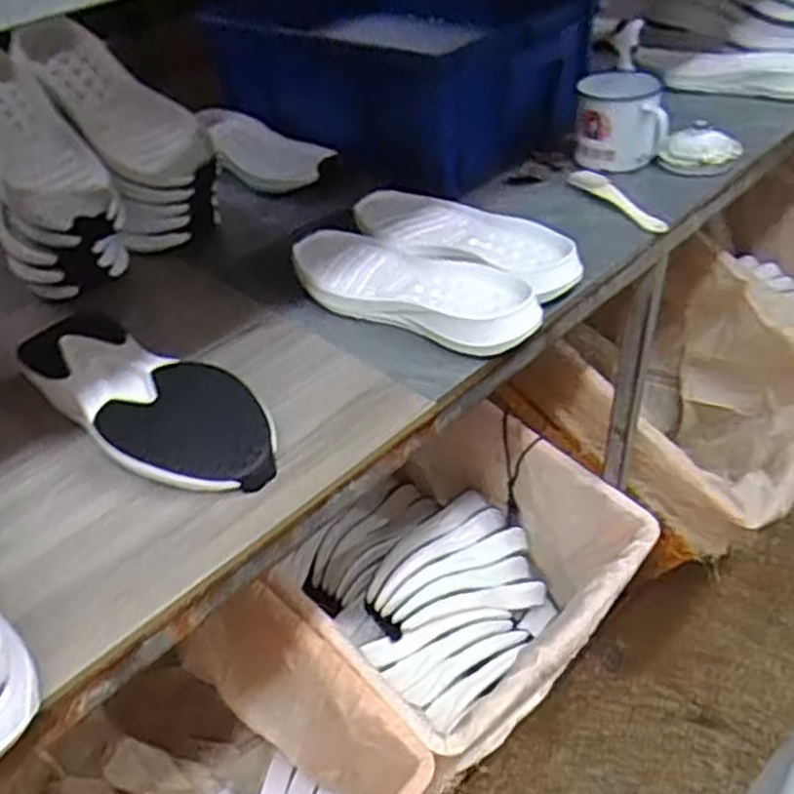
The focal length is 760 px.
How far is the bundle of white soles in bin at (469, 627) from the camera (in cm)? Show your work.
Edges: (517, 512), (371, 665)
True size ≈ 33.9 cm
Size in pixels = √((517 − 371)² + (665 − 512)²) = 211 px
Depth = focal length × true size ÷ size in pixels = 760 × 33.9 ÷ 211 = 122.1 cm
